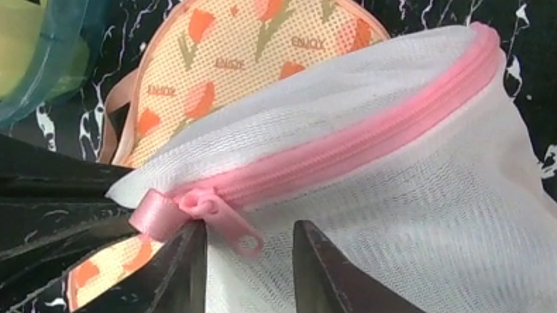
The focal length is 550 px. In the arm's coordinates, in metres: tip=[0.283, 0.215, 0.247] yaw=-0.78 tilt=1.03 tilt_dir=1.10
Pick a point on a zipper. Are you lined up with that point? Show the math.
Zipper: pixel (210, 200)
Spot straight below the gripper: (260, 229)
Gap right in the image ≈ -0.009 m
Gap up in the image ≈ 0.008 m
Image right, in the arm's axes = (cos(yaw), sin(yaw)) = (cos(-0.78), sin(-0.78)) = (0.711, -0.703)
Image up, in the arm's axes = (-sin(yaw), cos(yaw)) = (0.703, 0.711)
Move = gap right × image right + gap up × image up = -0.009 × (0.711, -0.703) + 0.008 × (0.703, 0.711) = (-0.001, 0.012) m
Target = tip + move = (0.283, 0.215) + (-0.001, 0.012) = (0.282, 0.227) m
Length of the move = √((-0.001)² + 0.012²) = 0.012 m
Lined up (within 0.02 m)? 0.012 < 0.02, so yes
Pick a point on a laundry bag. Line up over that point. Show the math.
Laundry bag: pixel (392, 144)
Spot straight below the gripper: (260, 229)
Gap right in the image ≈ 0.035 m
Gap up in the image ≈ 0.022 m
Image right, in the arm's axes = (cos(yaw), sin(yaw)) = (cos(-0.78), sin(-0.78)) = (0.711, -0.703)
Image up, in the arm's axes = (-sin(yaw), cos(yaw)) = (0.703, 0.711)
Move = gap right × image right + gap up × image up = 0.035 × (0.711, -0.703) + 0.022 × (0.703, 0.711) = (0.040, -0.009) m
Target = tip + move = (0.283, 0.215) + (0.040, -0.009) = (0.323, 0.206) m
Length of the move = √(0.040² + (-0.009)²) = 0.041 m
Lined up before the move (within 0.02 m)? 0.041 ≥ 0.02, so no
